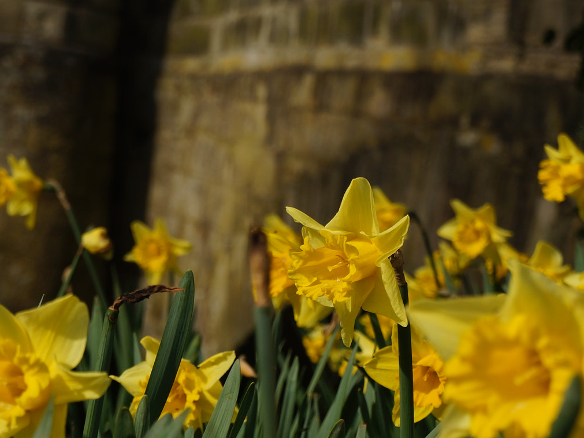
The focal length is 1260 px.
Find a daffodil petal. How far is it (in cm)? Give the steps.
Pixel: (58, 329)
Opposite edges: (39, 307), (80, 362)
Apparent size = sqrt((80 - 39)^2 + (362 - 307)^2) = 69 px
Real size ≈ 3.3 cm
Depth = focal length * real size / apparent size = 1260 * 3.3 / 69 = 60.3 cm
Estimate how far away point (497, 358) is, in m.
0.490
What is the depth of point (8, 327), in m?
0.600
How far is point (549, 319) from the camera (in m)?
0.488
